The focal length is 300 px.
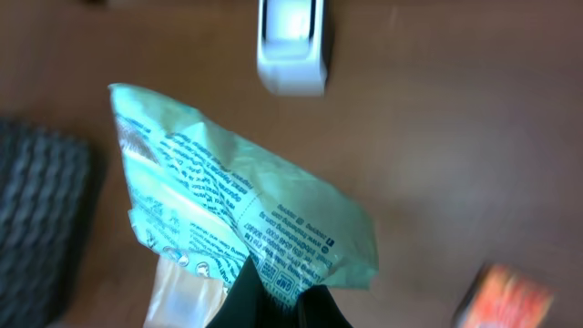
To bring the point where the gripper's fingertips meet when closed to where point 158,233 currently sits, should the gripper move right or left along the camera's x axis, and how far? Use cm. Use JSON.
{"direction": "left", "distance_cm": 4.4}

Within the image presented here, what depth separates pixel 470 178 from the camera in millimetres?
328

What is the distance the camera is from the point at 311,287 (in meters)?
0.07

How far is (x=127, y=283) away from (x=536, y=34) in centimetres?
66.5

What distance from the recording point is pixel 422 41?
14.88 inches

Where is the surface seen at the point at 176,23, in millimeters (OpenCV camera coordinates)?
(-216, -267, 562)

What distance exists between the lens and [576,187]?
292mm

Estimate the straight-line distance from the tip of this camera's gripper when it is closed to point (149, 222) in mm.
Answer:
49

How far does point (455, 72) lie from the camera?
356 millimetres

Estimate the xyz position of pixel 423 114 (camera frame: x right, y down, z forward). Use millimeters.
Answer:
(165, -59, 361)

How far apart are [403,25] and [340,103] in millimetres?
131

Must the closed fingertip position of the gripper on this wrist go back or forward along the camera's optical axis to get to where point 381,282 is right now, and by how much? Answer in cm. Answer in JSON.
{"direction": "forward", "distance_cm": 24.8}

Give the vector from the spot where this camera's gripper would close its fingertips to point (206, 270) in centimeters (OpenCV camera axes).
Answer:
(-2.8, 0.2, 0.5)

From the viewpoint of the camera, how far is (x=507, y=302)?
0.897ft

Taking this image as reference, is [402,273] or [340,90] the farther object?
[340,90]

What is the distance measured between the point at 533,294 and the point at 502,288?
24 mm

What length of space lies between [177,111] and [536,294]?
34.4 centimetres

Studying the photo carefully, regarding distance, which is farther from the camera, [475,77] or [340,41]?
[340,41]

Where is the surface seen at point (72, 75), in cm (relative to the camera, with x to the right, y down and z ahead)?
(-48.7, -19.7, 65.8)

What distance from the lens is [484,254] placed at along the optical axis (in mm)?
310

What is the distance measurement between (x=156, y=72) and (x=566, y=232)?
63.5cm

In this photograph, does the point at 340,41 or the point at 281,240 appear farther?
the point at 340,41

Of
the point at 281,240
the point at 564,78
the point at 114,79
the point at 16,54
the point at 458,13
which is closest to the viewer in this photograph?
the point at 281,240

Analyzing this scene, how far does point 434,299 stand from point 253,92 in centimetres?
36.4

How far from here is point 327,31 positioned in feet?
1.31

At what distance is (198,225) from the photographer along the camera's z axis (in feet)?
0.30

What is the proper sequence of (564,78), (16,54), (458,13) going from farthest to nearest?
(16,54) → (458,13) → (564,78)
